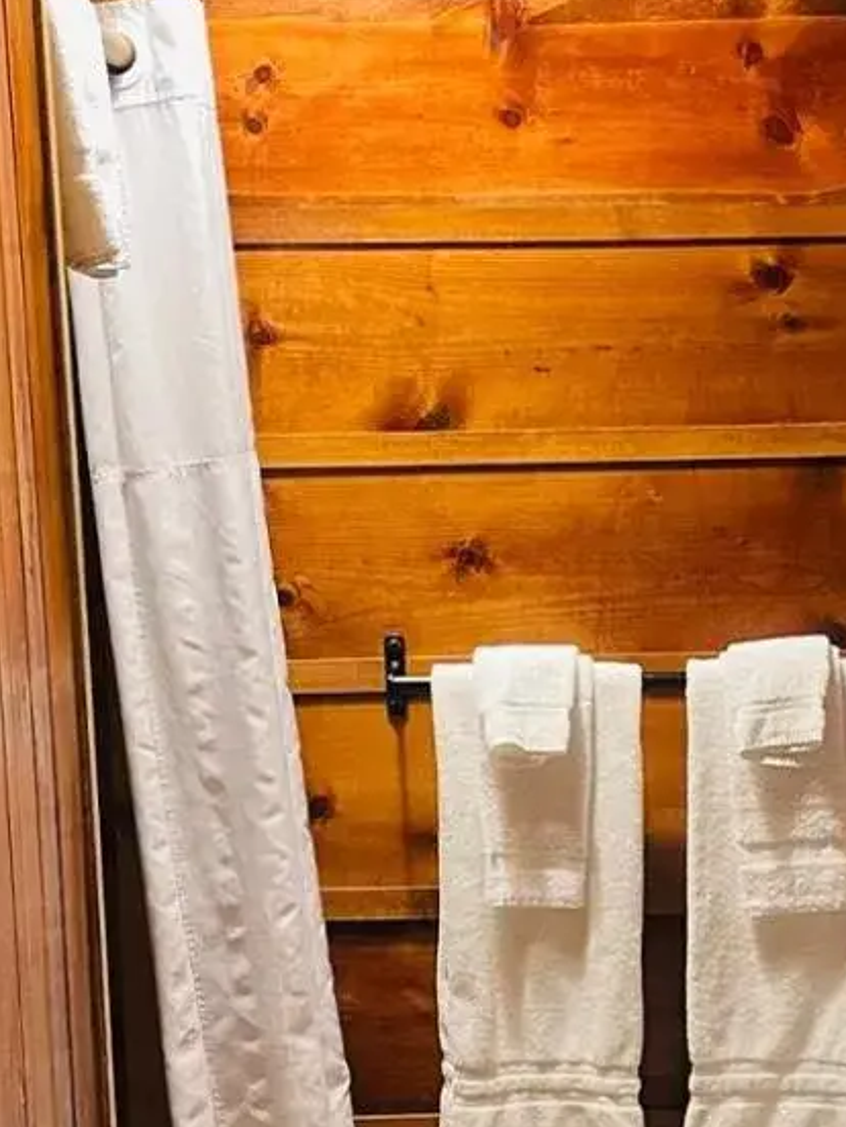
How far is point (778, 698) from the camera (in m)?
2.453
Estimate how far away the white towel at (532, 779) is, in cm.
248.2
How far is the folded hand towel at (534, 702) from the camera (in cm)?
243.8
